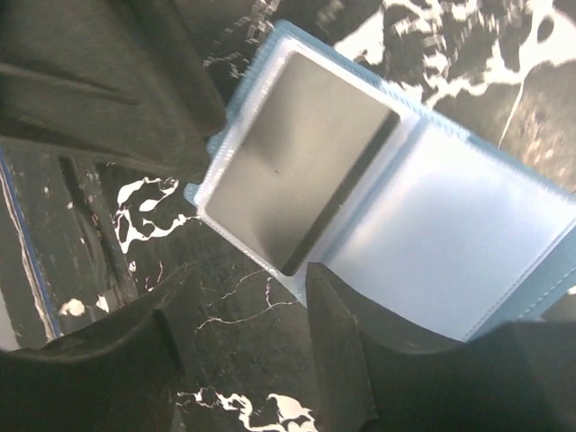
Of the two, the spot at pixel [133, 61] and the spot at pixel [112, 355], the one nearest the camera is the spot at pixel [112, 355].
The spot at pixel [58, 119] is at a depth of 4.7 inches.
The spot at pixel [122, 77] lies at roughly 4.5 inches from the camera.
